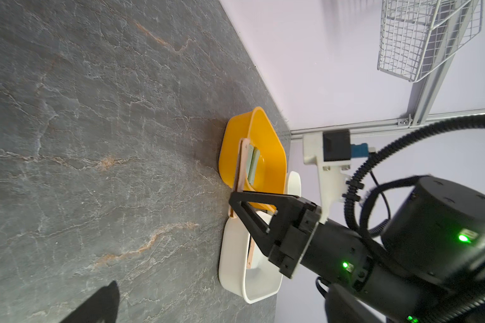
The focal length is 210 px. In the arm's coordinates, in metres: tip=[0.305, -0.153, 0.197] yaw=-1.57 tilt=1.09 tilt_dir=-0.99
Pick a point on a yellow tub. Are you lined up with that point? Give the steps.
Yellow tub: pixel (249, 124)
Spot straight below the gripper: (46, 243)
Error right in the picture ≈ 0.275 m
Error up in the picture ≈ 0.153 m
Picture right, in the arm's axes = (cos(yaw), sin(yaw)) = (cos(-1.57), sin(-1.57)) = (0.001, -1.000)
Picture up, in the arm's axes = (-sin(yaw), cos(yaw)) = (1.000, 0.001)
Move = error right × picture right + error up × picture up = 0.275 × (0.001, -1.000) + 0.153 × (1.000, 0.001) = (0.153, -0.275) m
Target = tip + move = (0.305, -0.153) + (0.153, -0.275) = (0.458, -0.428) m
Length of the move = √(0.153² + (-0.275)²) = 0.315 m
Lined up (within 0.02 m)? 0.315 ≥ 0.02, so no
